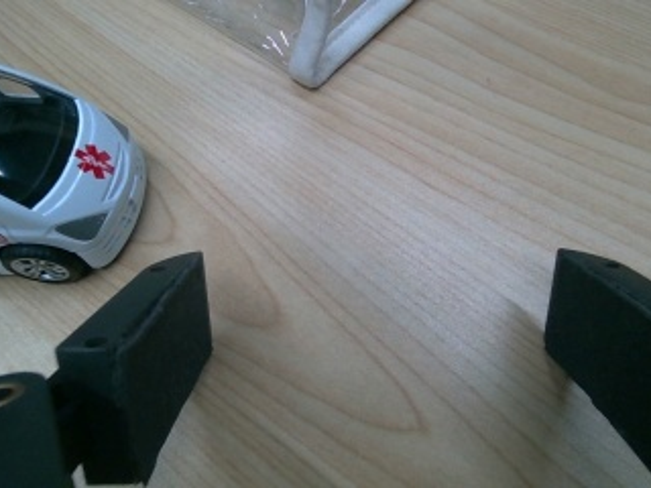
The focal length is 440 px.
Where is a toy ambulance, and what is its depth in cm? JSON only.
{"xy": [29, 169], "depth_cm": 9.1}
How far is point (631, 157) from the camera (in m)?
0.130
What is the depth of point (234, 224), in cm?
11.9
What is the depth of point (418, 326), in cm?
10.5
